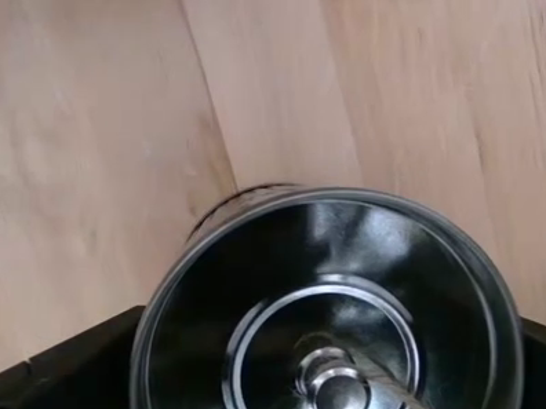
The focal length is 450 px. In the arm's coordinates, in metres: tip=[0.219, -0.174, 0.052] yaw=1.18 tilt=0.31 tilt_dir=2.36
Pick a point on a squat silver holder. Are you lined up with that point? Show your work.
Squat silver holder: pixel (328, 350)
Spot straight below the gripper: (318, 329)
Gap right in the picture ≈ -0.005 m (measured in the arm's xy plane; from this camera angle, the point appears right of the landing spot)
Gap up in the picture ≈ 0.003 m
Picture right, in the arm's axes = (cos(yaw), sin(yaw)) = (cos(1.18), sin(1.18)) = (0.381, 0.925)
Picture up, in the arm's axes = (-sin(yaw), cos(yaw)) = (-0.925, 0.381)
Move = gap right × picture right + gap up × picture up = -0.005 × (0.381, 0.925) + 0.003 × (-0.925, 0.381) = (-0.005, -0.003) m
Target = tip + move = (0.219, -0.174) + (-0.005, -0.003) = (0.214, -0.177) m
Length of the move = √((-0.005)² + (-0.003)²) = 0.006 m
Lined up (within 0.02 m)? 0.006 < 0.02, so yes
